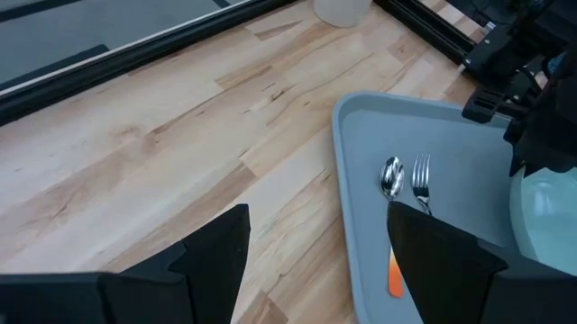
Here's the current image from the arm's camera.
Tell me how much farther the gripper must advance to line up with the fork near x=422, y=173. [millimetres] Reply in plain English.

The forward offset of the fork near x=422, y=173 from the gripper's fingertips along the gripper's pointing direction is 296 millimetres.

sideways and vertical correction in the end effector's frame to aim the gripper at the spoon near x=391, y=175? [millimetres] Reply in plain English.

To center the spoon near x=391, y=175 on the tool axis, the gripper moves 123 millimetres to the right and 90 millimetres down.

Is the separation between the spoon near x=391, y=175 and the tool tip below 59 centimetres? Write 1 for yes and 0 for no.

1

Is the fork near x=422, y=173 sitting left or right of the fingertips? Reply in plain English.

With the gripper as reference, the fork near x=422, y=173 sits to the right.

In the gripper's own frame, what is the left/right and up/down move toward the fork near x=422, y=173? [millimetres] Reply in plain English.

To line the gripper up with the fork near x=422, y=173 in its own frame, it should move 179 millimetres to the right and 99 millimetres down.

